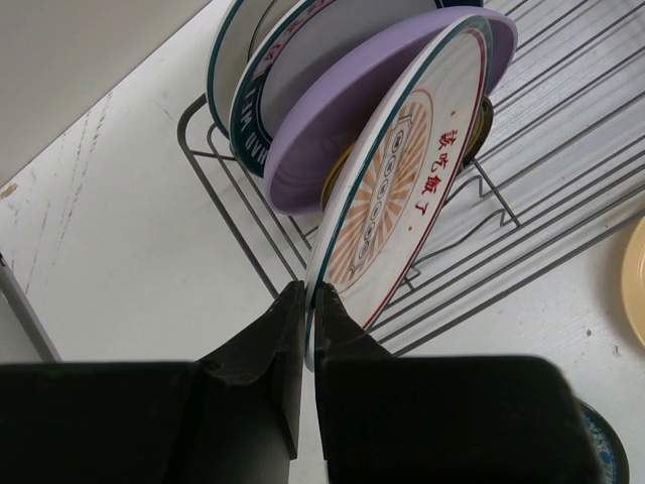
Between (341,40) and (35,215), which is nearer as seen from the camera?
(341,40)

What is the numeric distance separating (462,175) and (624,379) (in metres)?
0.236

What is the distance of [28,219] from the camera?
48.7cm

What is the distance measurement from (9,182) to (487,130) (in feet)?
1.823

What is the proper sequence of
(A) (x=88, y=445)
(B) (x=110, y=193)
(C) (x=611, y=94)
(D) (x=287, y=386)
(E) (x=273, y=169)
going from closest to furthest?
(A) (x=88, y=445) < (D) (x=287, y=386) < (E) (x=273, y=169) < (C) (x=611, y=94) < (B) (x=110, y=193)

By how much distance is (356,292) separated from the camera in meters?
0.265

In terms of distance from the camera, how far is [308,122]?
0.678ft

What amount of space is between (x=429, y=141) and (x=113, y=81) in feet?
1.264

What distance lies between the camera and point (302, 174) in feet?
0.934

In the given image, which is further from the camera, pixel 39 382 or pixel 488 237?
pixel 488 237

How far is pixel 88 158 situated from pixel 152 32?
0.164 meters

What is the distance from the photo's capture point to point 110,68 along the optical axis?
426 mm

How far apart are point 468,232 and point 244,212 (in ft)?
0.752

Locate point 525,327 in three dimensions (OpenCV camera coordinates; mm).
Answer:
(189, 75, 371)

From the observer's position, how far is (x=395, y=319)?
1.301 ft

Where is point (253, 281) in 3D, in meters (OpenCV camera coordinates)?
(-0.078, 0.037, 0.427)

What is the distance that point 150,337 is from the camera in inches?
18.06

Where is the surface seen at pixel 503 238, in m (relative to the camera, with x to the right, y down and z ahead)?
(0.168, -0.009, 0.370)

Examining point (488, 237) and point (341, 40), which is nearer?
point (341, 40)

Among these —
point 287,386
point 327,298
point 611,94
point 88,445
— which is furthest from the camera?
point 611,94

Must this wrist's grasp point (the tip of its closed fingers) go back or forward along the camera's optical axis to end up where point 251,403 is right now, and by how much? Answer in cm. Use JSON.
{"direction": "back", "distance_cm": 10.1}

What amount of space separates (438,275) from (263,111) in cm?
22.6

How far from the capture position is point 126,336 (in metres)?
0.466

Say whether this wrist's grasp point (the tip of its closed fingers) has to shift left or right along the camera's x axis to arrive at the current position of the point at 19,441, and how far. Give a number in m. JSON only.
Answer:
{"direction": "left", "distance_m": 0.018}

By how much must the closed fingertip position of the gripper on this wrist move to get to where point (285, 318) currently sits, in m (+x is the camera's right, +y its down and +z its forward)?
(-0.005, 0.003, -0.044)

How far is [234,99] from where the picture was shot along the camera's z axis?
23.0 centimetres

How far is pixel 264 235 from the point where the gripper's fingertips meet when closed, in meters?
0.277
